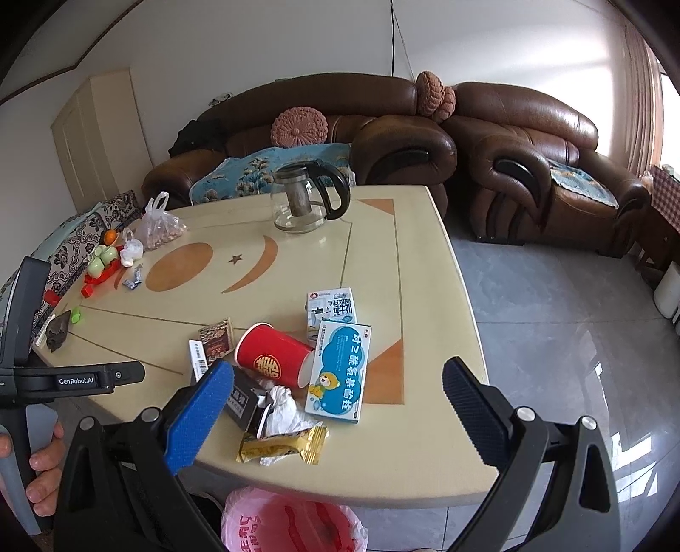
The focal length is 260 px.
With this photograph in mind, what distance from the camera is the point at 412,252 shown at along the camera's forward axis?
49.5cm

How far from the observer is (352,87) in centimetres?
131.8

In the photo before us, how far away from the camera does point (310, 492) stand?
0.215 meters

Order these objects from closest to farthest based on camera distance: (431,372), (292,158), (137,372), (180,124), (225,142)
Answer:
(137,372) → (431,372) → (292,158) → (225,142) → (180,124)

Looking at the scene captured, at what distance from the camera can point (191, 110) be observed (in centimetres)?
168.3

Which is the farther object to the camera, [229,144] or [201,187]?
[229,144]

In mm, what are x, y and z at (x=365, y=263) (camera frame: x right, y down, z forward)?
(54, -44, 488)

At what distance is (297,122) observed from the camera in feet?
4.488

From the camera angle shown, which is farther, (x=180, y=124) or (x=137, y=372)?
(x=180, y=124)

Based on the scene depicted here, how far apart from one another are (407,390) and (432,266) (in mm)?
250

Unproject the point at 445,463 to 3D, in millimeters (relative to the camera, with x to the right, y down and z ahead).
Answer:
(119, 193, 218)

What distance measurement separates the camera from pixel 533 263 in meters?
1.098

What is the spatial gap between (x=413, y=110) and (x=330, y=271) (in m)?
1.500

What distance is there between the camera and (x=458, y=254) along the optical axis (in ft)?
3.981

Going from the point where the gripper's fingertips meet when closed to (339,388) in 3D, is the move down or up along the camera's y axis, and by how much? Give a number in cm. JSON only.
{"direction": "down", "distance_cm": 7.5}

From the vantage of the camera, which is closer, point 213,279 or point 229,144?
point 213,279

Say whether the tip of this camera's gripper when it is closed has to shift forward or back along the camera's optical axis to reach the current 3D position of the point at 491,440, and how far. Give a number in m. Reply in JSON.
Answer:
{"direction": "back", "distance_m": 0.061}

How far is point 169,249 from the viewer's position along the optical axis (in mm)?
646

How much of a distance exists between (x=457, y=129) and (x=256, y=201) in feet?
3.899

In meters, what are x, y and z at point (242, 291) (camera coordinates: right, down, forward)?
(-0.175, 0.010, 0.465)

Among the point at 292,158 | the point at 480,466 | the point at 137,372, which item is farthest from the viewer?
the point at 292,158

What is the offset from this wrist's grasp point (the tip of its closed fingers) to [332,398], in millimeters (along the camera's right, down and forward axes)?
(-5, 85, 138)

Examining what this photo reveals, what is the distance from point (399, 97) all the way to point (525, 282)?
4.300 ft

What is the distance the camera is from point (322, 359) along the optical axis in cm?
28.7

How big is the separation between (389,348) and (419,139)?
978 millimetres

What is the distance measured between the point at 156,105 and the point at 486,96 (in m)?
2.857

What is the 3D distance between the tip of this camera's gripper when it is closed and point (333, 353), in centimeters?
16.4
